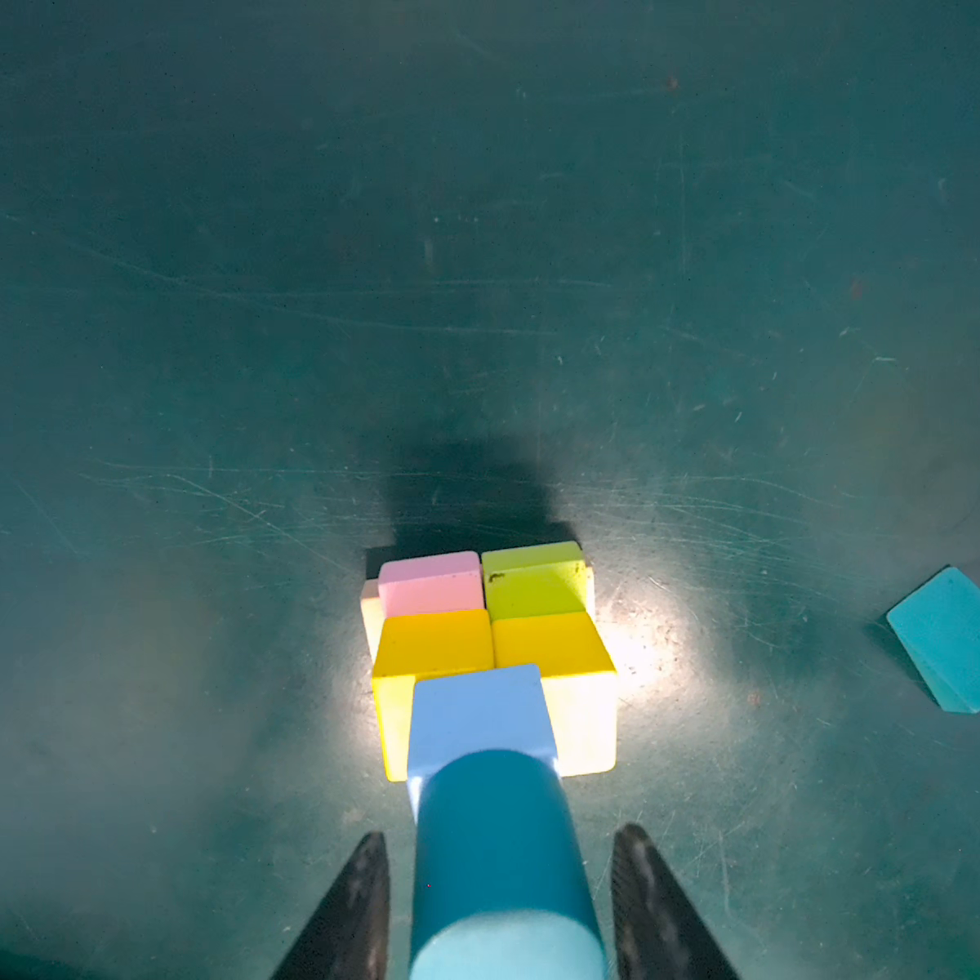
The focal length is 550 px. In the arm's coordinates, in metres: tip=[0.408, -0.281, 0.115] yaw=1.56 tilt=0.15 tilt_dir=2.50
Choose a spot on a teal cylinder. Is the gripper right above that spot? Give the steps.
Teal cylinder: pixel (502, 848)
Spot straight below the gripper: (493, 865)
Offset right in the image ≈ 0.001 m
Offset up in the image ≈ 0.007 m
Image right, in the arm's axes = (cos(yaw), sin(yaw)) = (cos(1.56), sin(1.56)) = (0.011, 1.000)
Image up, in the arm's axes = (-sin(yaw), cos(yaw)) = (-1.000, 0.011)
Move = offset right · image right + offset up · image up = 0.001 · (0.011, 1.000) + 0.007 · (-1.000, 0.011) = (-0.007, 0.001) m
Goal = tip + move = (0.408, -0.281) + (-0.007, 0.001) = (0.401, -0.280) m
Distance to move = √((-0.007)² + 0.001²) = 0.007 m
Lined up (within 0.02 m)? 0.007 < 0.02, so yes
